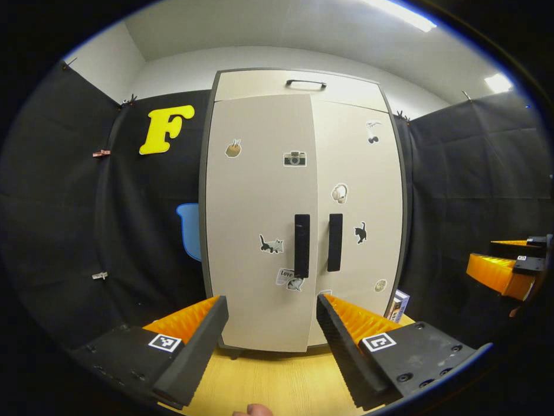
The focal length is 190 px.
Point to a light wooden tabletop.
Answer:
(272, 382)

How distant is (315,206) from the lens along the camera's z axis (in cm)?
32.5

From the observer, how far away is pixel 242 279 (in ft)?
1.189

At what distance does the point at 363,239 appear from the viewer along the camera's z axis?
38.1cm

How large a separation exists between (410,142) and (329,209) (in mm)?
997

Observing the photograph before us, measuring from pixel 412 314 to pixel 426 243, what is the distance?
1.597ft

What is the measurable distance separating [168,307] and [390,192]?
44.07 inches

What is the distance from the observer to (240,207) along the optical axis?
14.24 inches

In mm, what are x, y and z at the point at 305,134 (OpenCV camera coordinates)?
(55, -156, 326)

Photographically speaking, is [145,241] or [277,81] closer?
[277,81]

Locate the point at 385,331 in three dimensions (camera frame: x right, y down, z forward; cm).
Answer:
(6.0, 7.6, 6.9)

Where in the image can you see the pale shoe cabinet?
(301, 224)

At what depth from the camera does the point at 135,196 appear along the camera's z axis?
721 mm

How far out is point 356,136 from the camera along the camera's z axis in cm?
38.7

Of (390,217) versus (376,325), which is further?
(390,217)

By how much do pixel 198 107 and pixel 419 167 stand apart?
127.0 cm

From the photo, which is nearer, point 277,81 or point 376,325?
point 376,325

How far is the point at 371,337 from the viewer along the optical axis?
0.064m

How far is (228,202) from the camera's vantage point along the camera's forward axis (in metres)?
0.368
